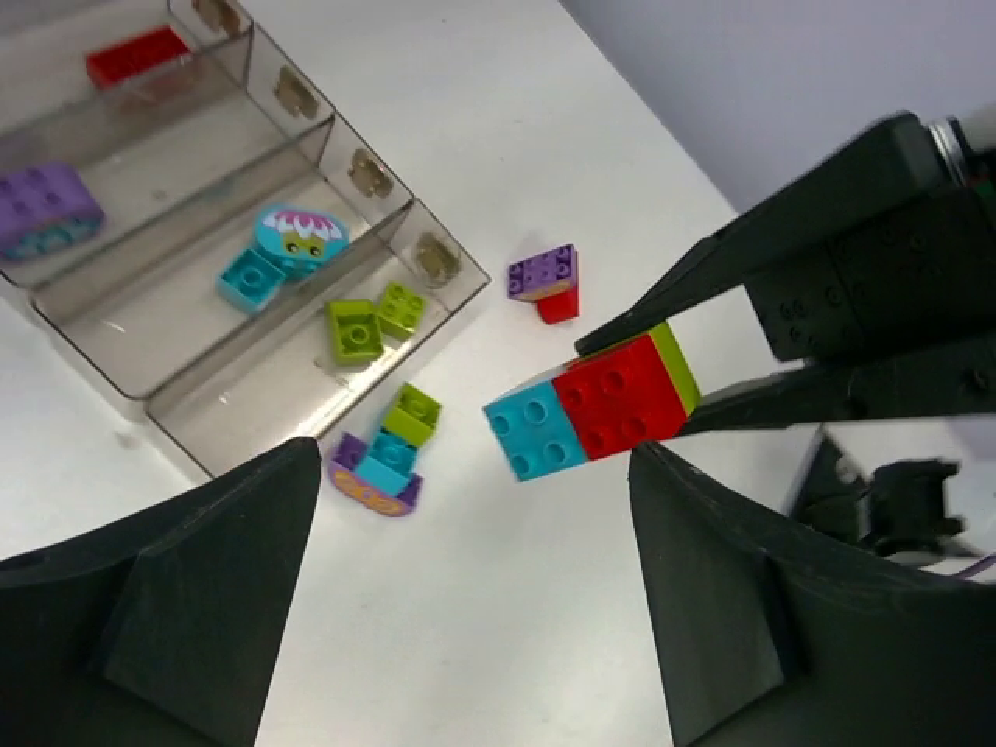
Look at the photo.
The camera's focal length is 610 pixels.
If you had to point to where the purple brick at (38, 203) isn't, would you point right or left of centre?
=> right
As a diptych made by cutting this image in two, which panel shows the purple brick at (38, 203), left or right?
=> left
